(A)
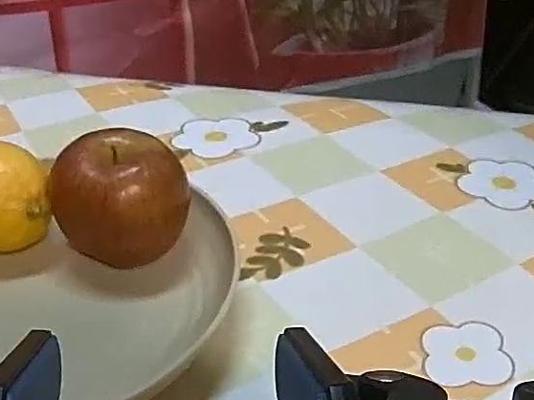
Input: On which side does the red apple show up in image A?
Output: left
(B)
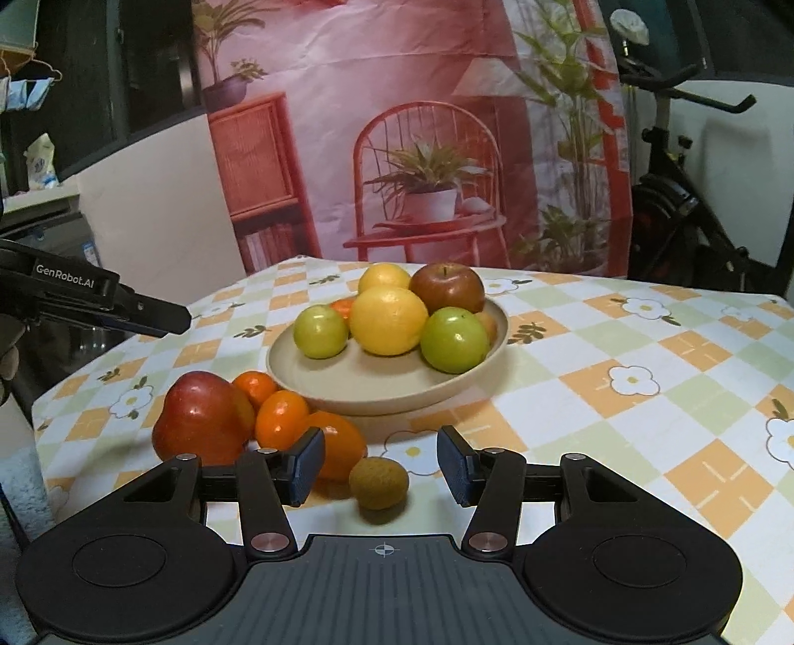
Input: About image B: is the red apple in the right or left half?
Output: left
